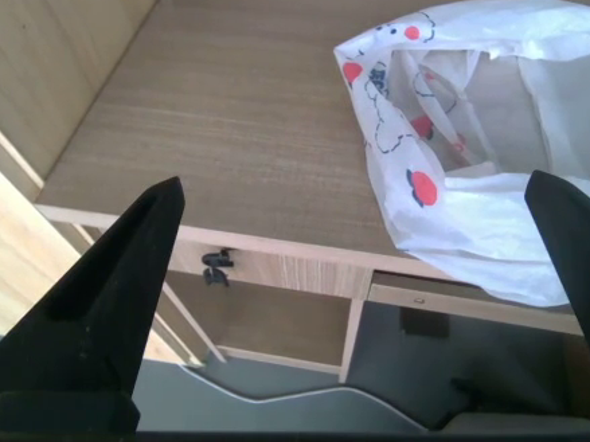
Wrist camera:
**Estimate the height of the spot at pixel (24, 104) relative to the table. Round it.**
about 0.06 m

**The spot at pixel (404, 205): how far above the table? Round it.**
about 0.06 m

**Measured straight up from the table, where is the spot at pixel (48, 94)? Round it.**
about 0.05 m

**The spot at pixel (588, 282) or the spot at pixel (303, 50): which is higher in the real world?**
the spot at pixel (588, 282)

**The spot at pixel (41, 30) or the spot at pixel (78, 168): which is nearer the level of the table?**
the spot at pixel (78, 168)

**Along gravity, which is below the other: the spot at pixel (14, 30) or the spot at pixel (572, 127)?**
the spot at pixel (572, 127)

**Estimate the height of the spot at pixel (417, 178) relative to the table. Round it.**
about 0.09 m

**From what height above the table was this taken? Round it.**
about 0.34 m

